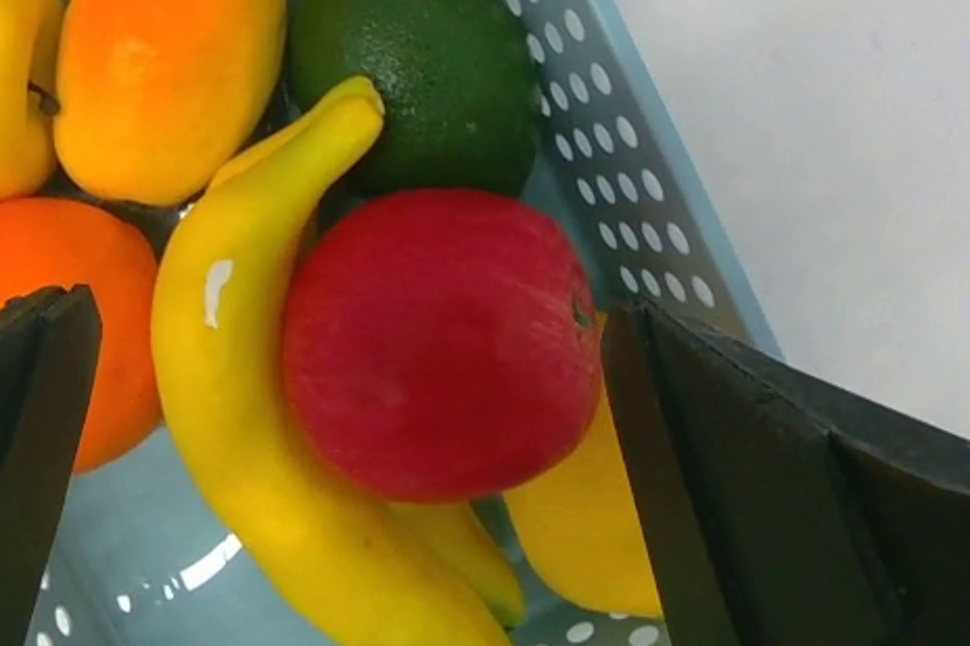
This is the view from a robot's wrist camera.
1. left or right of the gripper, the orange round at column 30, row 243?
Left
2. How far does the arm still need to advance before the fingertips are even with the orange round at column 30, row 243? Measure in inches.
Roughly 2.1 inches
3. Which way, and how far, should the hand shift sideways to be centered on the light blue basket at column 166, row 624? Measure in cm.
6.0 centimeters to the left
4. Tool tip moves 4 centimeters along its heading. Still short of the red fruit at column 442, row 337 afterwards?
No
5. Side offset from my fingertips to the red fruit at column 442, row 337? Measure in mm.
20 millimeters to the right
